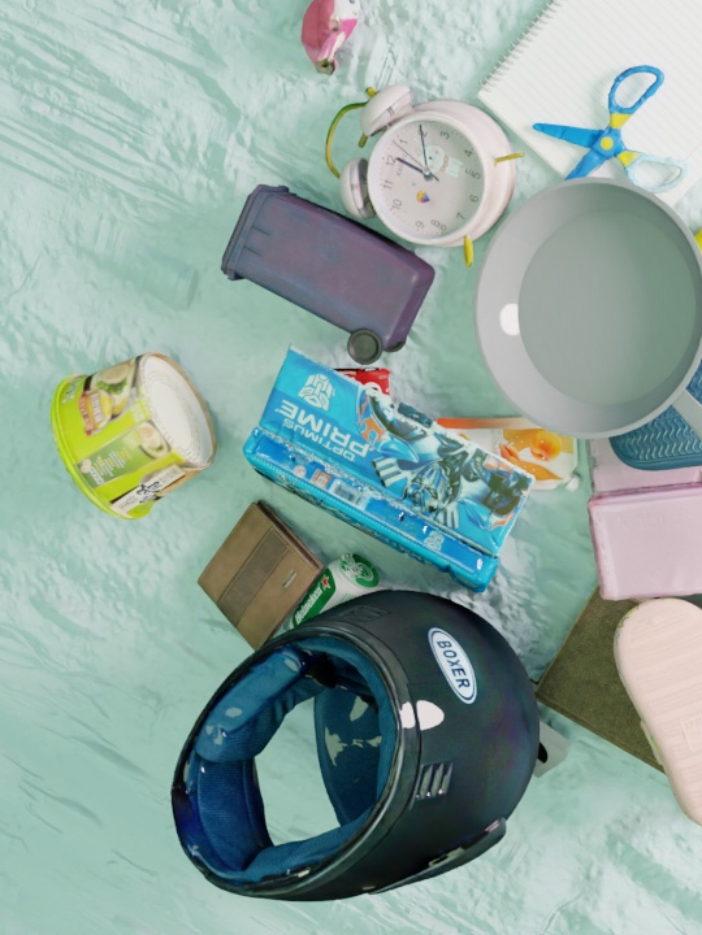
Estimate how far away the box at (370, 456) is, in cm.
103.5
